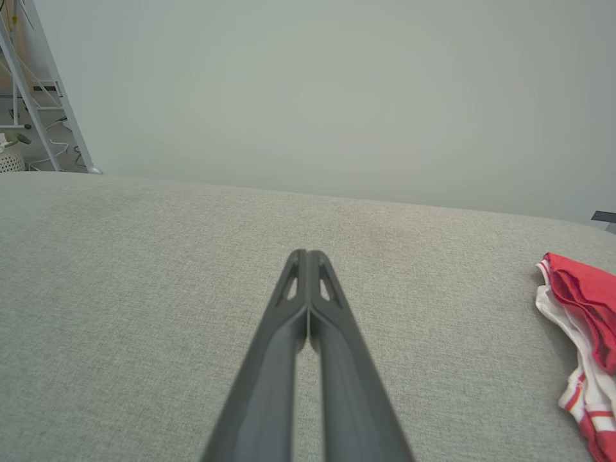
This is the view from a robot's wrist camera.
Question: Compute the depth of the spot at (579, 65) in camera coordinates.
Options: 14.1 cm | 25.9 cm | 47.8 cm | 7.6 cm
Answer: 47.8 cm

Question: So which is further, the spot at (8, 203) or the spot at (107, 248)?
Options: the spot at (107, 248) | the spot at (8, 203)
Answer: the spot at (8, 203)

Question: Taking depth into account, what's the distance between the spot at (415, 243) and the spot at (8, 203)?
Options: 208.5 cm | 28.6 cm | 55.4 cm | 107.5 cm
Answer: 55.4 cm

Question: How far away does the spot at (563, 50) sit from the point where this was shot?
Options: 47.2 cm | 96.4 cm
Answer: 47.2 cm

